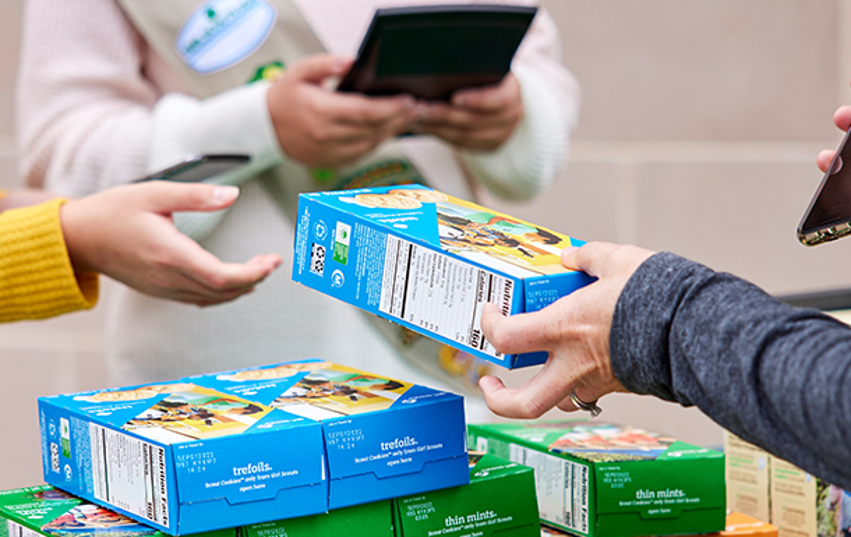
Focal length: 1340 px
How far does the camera sit from the black phone at pixel column 198, row 168? (in centimetres)
Around 106.1 centimeters
Which is at less depth: the spot at pixel column 184, row 4 or the cardboard cookie box at pixel column 430, row 261?
The cardboard cookie box at pixel column 430, row 261
how far away is the spot at pixel column 652, row 267 from the cardboard cookie box at pixel column 430, row 261
(in centimetres)
Around 13.3 centimeters
